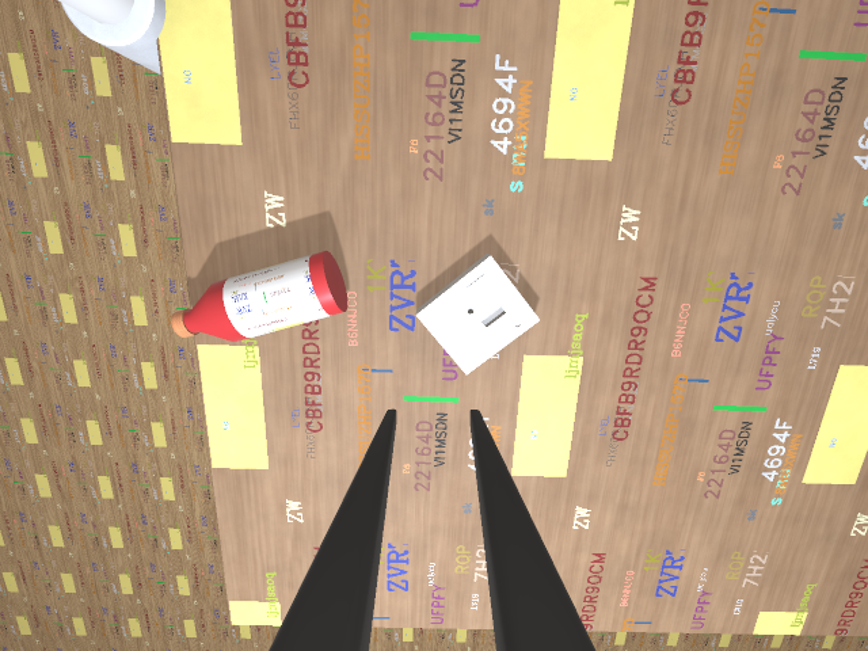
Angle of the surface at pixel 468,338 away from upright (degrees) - 90 degrees
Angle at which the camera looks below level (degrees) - 75 degrees
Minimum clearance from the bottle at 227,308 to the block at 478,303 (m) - 0.077 metres
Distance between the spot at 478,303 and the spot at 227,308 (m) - 0.263 metres
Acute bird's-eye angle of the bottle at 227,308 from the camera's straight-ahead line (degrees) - 77 degrees
